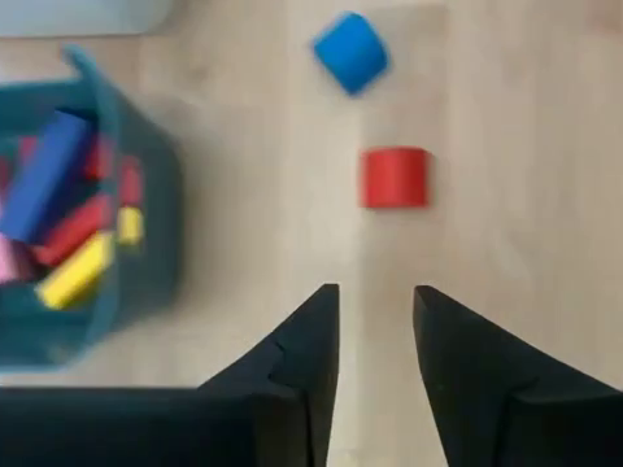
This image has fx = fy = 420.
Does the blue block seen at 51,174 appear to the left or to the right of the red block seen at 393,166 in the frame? left
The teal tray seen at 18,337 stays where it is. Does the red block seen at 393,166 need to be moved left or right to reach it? left
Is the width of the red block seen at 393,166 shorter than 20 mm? Nope.
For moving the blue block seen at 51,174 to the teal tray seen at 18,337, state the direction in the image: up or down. down
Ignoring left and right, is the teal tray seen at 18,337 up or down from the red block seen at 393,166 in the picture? down
